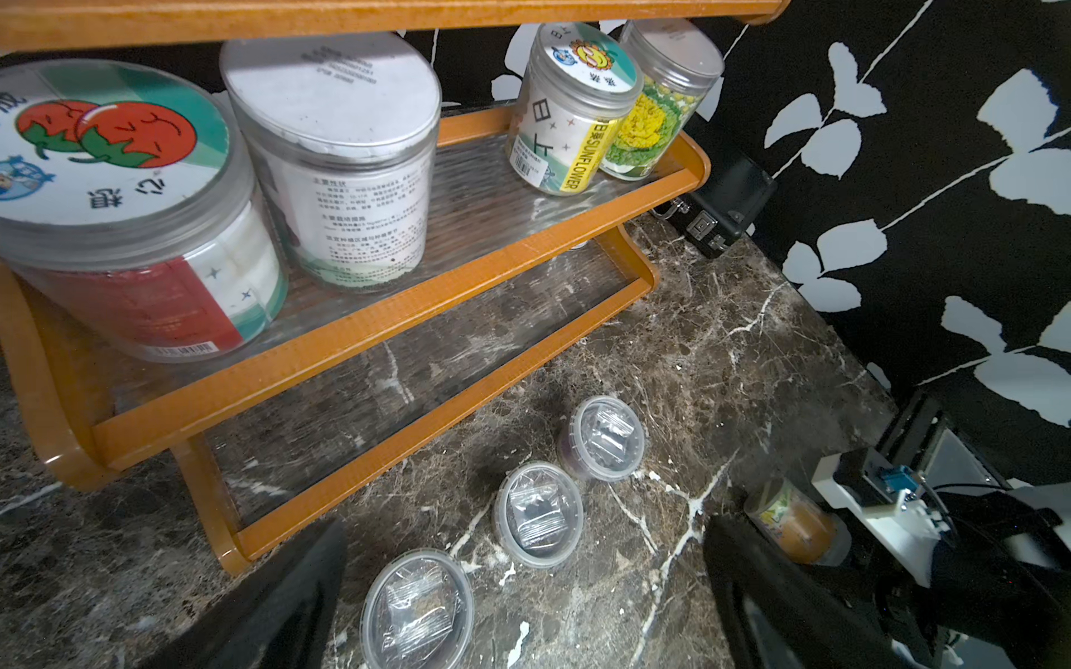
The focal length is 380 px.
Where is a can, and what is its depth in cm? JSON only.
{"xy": [582, 87], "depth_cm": 24.4}
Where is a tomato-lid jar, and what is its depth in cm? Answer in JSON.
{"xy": [135, 233], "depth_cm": 12.0}
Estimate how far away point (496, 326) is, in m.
0.421
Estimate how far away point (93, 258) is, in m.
0.119
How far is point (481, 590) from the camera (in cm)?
30.6
